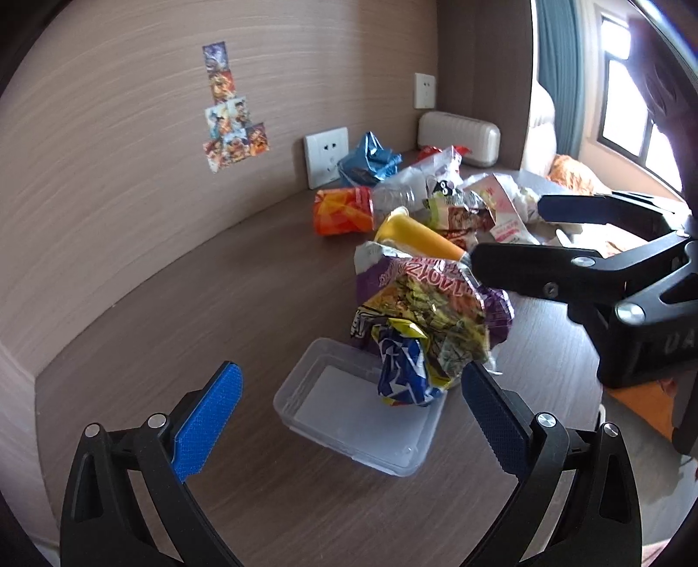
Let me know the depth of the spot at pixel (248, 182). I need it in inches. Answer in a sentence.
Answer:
The range from the camera to the spot at pixel (248, 182) is 12.2 inches.
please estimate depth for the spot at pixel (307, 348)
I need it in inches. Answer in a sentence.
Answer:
From the viewpoint of this photo, the spot at pixel (307, 348) is 7.1 inches away.
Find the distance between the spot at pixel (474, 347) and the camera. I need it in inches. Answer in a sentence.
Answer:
In camera coordinates, the spot at pixel (474, 347) has a depth of 4.7 inches.
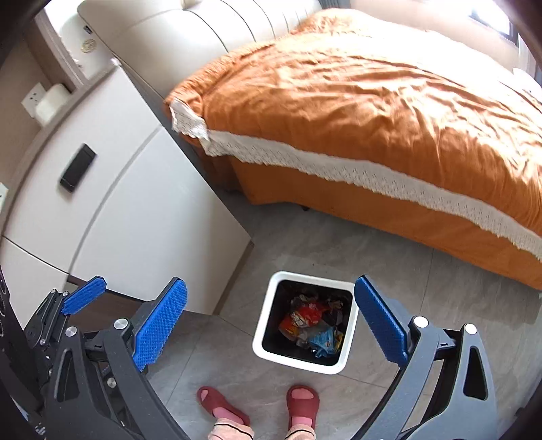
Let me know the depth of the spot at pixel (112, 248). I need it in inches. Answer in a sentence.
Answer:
The range from the camera to the spot at pixel (112, 248) is 11.8 inches.
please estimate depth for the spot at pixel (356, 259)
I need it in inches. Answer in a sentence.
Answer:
From the viewpoint of this photo, the spot at pixel (356, 259) is 28.0 inches away.
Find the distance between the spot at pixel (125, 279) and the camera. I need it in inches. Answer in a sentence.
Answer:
In camera coordinates, the spot at pixel (125, 279) has a depth of 13.2 inches.
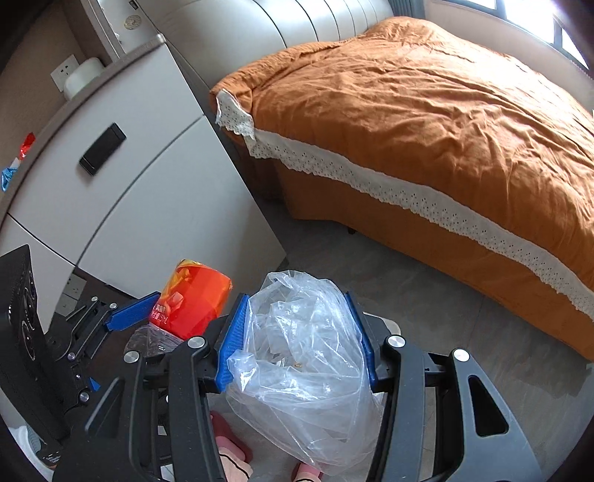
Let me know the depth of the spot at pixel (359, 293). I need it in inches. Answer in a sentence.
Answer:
The range from the camera to the spot at pixel (359, 293) is 28.4 inches.
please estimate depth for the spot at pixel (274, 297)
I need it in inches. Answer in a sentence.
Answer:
From the viewpoint of this photo, the spot at pixel (274, 297) is 4.3 inches away.
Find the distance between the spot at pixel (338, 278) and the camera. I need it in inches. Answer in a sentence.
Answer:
In camera coordinates, the spot at pixel (338, 278) has a depth of 30.1 inches.
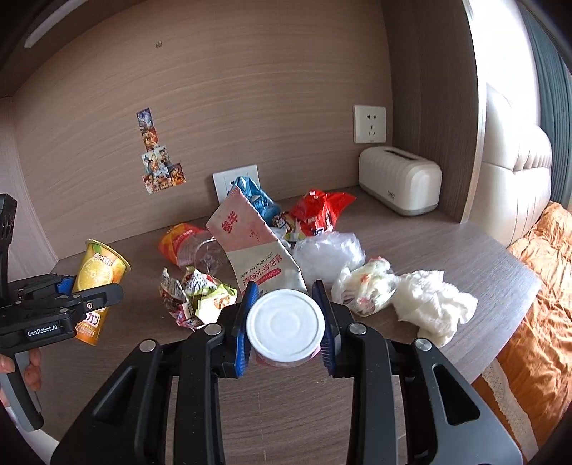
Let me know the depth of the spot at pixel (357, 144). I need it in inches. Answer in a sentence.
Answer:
The range from the camera to the spot at pixel (357, 144) is 16.8 inches.
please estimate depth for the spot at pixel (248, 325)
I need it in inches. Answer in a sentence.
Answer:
From the viewpoint of this photo, the spot at pixel (248, 325) is 3.1 inches away.
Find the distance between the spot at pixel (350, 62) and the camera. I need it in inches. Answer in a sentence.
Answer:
In camera coordinates, the spot at pixel (350, 62) has a depth of 12.8 inches.
